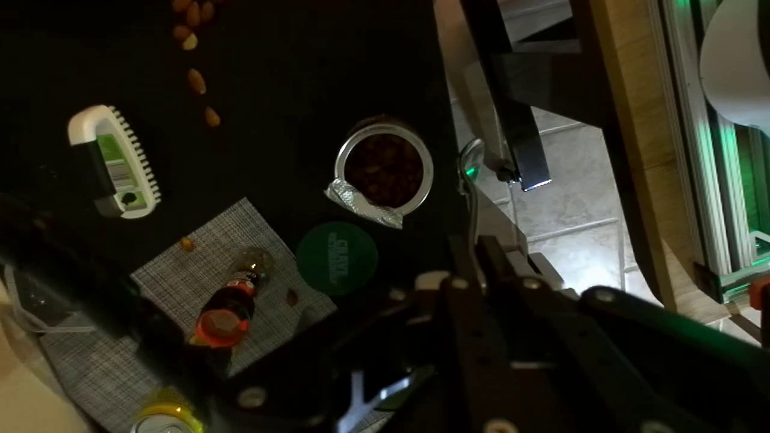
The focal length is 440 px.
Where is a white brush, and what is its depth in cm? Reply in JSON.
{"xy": [141, 174], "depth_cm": 41.7}
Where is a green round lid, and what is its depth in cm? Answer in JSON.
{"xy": [337, 259], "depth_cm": 47.0}
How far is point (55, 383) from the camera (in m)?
0.511
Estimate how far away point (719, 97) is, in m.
0.393
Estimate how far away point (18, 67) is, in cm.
40.1
